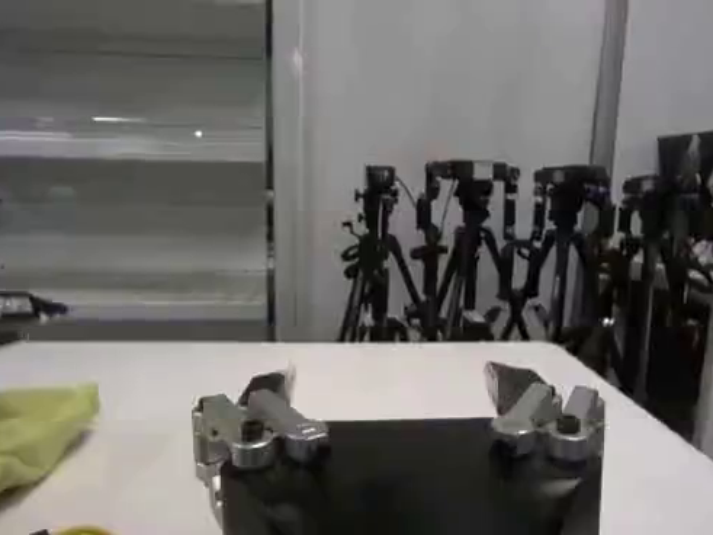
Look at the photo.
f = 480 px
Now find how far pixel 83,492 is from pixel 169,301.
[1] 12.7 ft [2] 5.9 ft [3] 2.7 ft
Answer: [3]
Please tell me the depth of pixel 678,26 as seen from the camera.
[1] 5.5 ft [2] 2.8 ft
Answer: [1]
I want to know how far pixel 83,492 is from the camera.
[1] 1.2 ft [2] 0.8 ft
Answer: [1]
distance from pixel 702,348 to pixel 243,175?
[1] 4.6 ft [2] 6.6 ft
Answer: [1]
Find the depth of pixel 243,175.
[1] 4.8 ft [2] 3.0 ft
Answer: [1]
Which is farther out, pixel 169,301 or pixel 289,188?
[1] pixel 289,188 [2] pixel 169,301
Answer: [1]
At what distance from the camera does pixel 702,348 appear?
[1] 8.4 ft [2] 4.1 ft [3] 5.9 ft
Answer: [2]
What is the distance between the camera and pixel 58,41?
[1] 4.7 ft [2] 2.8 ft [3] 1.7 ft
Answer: [1]
